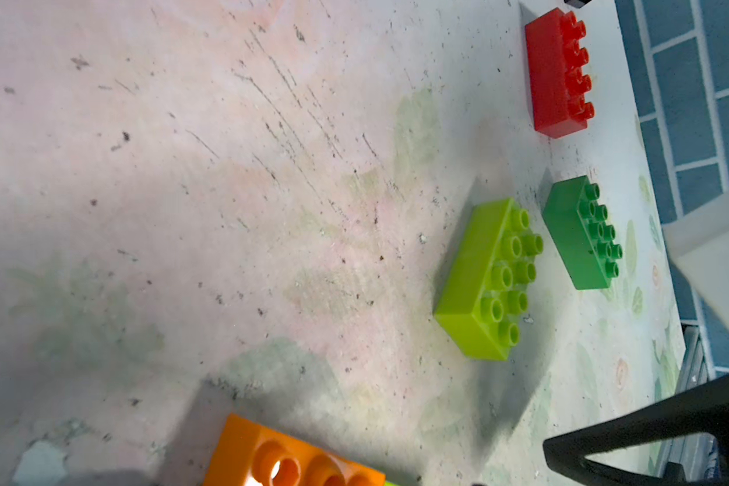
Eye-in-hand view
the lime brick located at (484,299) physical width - 4 centimetres
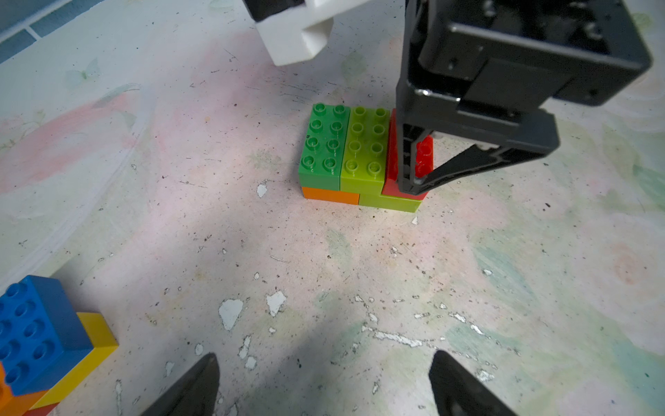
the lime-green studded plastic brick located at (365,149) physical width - 3 centimetres
